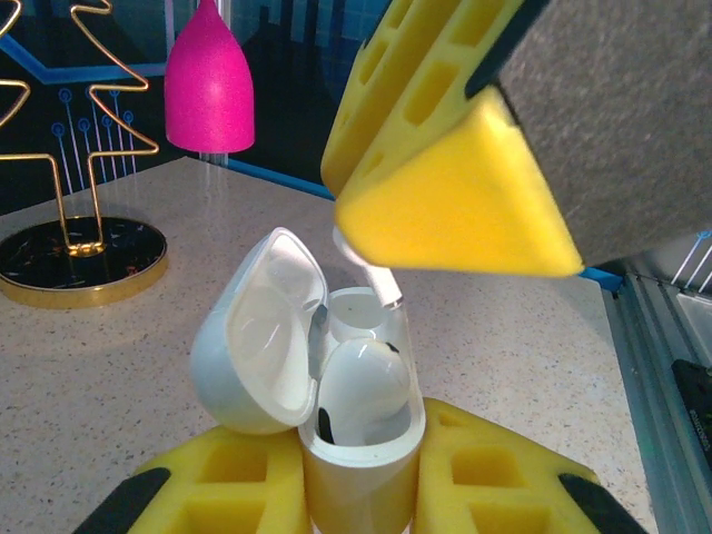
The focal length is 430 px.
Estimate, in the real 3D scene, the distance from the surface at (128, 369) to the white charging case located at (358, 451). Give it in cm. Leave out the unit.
33.5

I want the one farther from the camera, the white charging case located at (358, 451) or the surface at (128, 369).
surface at (128, 369)

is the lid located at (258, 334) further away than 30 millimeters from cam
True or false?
True.

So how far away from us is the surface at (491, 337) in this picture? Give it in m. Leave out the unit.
0.454

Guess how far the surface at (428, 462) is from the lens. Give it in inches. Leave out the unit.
2.5

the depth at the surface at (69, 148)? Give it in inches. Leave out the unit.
22.1

